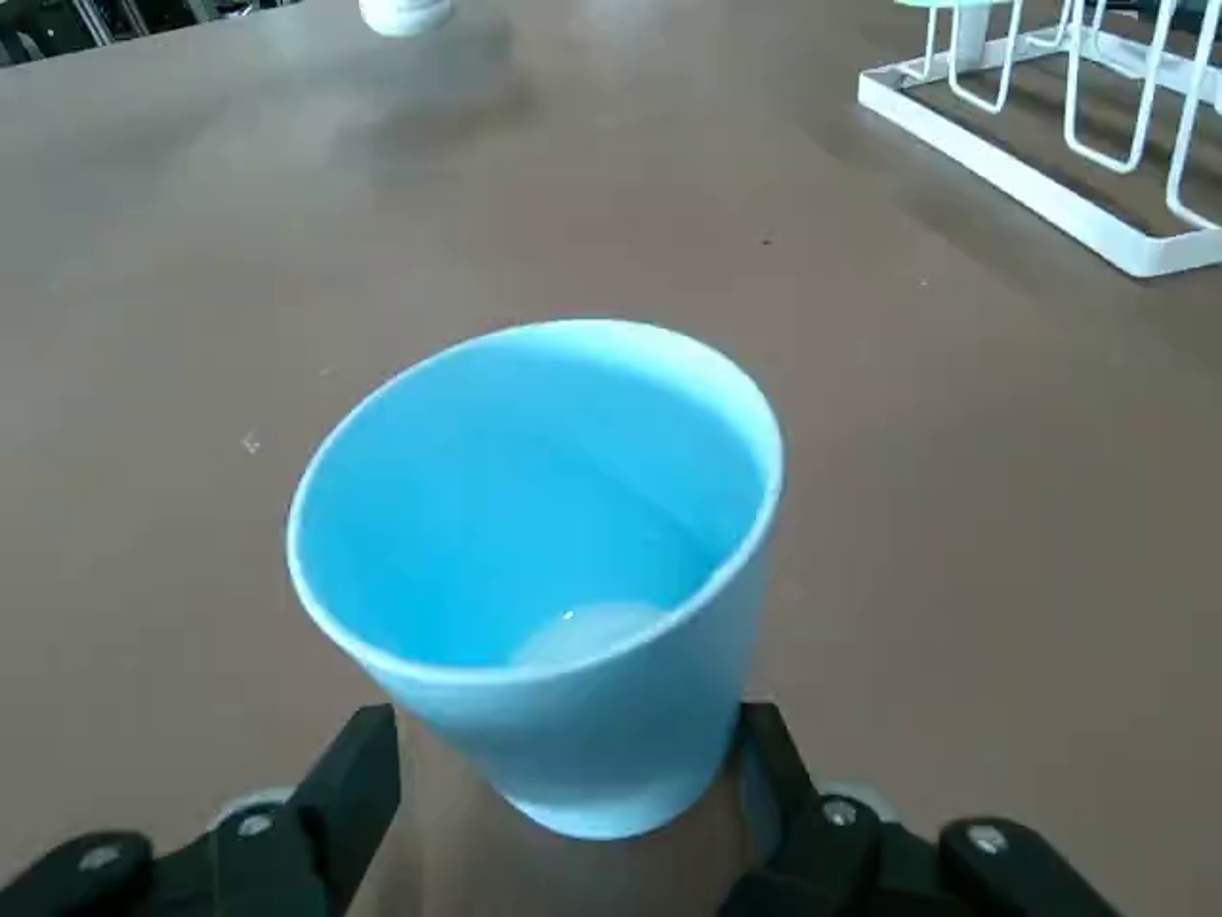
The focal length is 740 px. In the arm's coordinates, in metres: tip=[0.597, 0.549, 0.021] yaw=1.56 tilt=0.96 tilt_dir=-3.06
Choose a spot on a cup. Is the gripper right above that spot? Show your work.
Cup: at (543, 564)
Going straight down, the gripper lands at: (584, 752)
Error right in the picture ≈ -0.004 m
Error up in the picture ≈ 0.028 m
Picture right, in the arm's axes = (cos(yaw), sin(yaw)) = (cos(1.56), sin(1.56)) = (0.011, 1.000)
Picture up, in the arm's axes = (-sin(yaw), cos(yaw)) = (-1.000, 0.011)
Move = error right × picture right + error up × picture up = -0.004 × (0.011, 1.000) + 0.028 × (-1.000, 0.011) = (-0.028, -0.004) m
Goal = tip + move = (0.597, 0.549) + (-0.028, -0.004) = (0.569, 0.545) m
Distance to move = √((-0.028)² + (-0.004)²) = 0.028 m
Lined up (within 0.02 m)? 0.028 ≥ 0.02, so no
